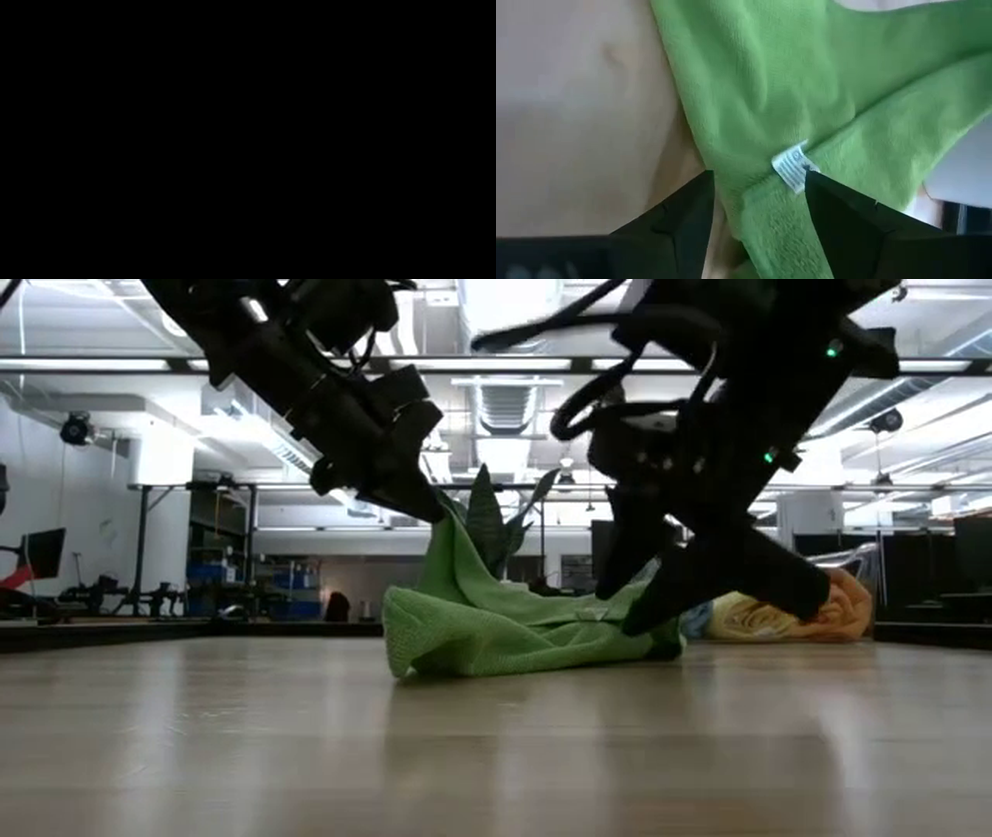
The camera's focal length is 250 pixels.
Query: Tell me the distance between the camera and the spot at pixel (634, 100). Answer in centimeters. Digits only.
Result: 10.9
Query: Estimate the distance between the camera and the white tag at pixel (792, 166). Answer in centimeters. Digits only.
Result: 12.4
Query: Depth ordering question: the spot at pixel (637, 56) in front of the spot at pixel (779, 62) relative to the camera?
Result: Yes
Query: How far does the camera sit from the spot at pixel (856, 117)? Answer in centimeters. Digits only.
Result: 17.0
Query: Is the spot at pixel (536, 46) farther from the camera than the spot at pixel (804, 65)?
Result: No
Query: Tell me if the spot at pixel (594, 74) is nearer to the camera than 5 cm.
Result: No
Query: What's the 3D distance the white tag at pixel (792, 166) to the spot at pixel (536, 46)? Answer in centimeters. Digits only.
Result: 11.4
